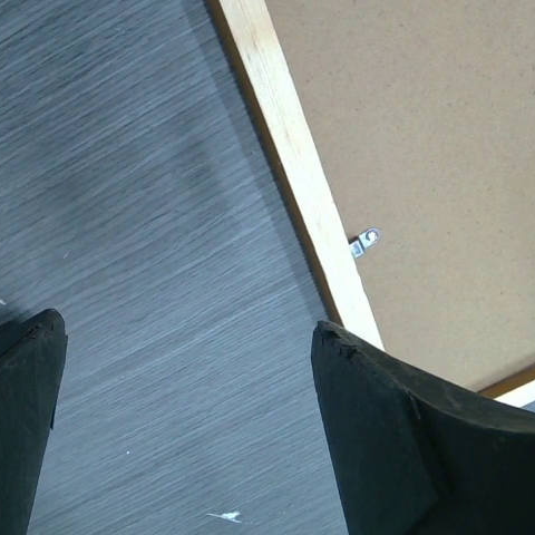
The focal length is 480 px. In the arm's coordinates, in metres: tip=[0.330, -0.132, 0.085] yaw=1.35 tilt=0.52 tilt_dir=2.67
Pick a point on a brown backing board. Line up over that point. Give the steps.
Brown backing board: at (487, 105)
Spot straight below the gripper: (166, 250)
Offset right in the image ≈ 0.135 m
Offset up in the image ≈ 0.063 m
Image right, in the arm's axes = (cos(yaw), sin(yaw)) = (cos(1.35), sin(1.35)) = (0.219, 0.976)
Image up, in the arm's axes = (-sin(yaw), cos(yaw)) = (-0.976, 0.219)
Move = offset right × image right + offset up × image up = 0.135 × (0.219, 0.976) + 0.063 × (-0.976, 0.219) = (-0.032, 0.146) m
Target = tip + move = (0.330, -0.132) + (-0.032, 0.146) = (0.298, 0.014) m
Distance to move = √((-0.032)² + 0.146²) = 0.149 m
Lined up before moving (within 0.02 m)? 0.149 ≥ 0.02, so no
